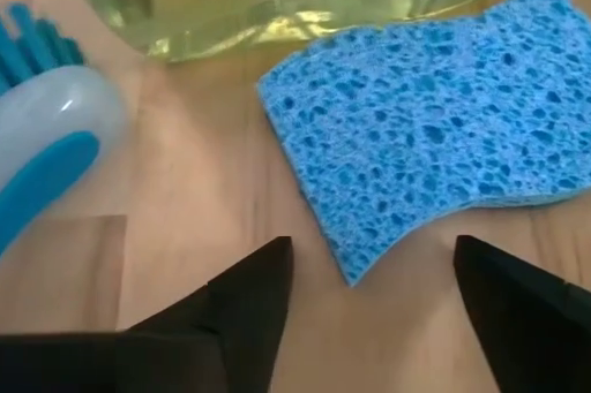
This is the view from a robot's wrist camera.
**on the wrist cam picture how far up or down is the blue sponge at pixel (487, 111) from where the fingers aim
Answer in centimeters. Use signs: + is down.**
-3.9

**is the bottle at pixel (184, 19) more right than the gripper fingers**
no

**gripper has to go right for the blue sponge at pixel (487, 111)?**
yes

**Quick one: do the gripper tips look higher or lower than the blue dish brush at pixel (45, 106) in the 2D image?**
lower

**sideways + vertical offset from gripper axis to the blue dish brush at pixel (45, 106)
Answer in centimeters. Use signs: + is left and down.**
+8.9, -4.1

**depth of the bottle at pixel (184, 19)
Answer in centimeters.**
12.9

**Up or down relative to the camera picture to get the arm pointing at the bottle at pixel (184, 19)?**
up

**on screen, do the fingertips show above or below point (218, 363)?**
above

